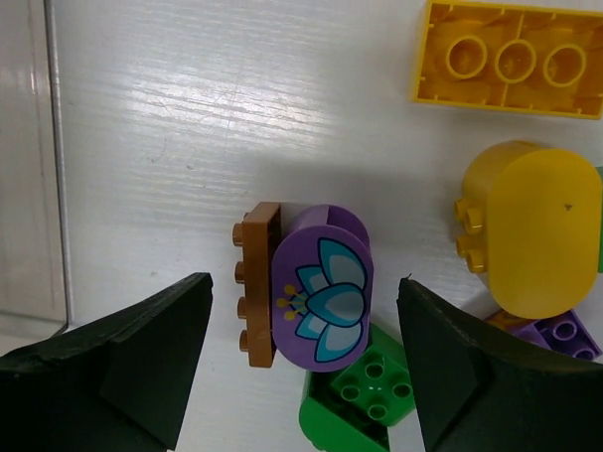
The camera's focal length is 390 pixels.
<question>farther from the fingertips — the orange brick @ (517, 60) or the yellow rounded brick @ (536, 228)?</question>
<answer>orange brick</answer>
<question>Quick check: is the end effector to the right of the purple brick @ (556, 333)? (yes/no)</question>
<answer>No.</answer>
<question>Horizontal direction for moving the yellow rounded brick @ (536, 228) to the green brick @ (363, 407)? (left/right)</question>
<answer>left</answer>
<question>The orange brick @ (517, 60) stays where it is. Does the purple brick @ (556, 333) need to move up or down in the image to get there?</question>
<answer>up</answer>
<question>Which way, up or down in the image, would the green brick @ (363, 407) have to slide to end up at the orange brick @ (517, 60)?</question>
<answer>up</answer>
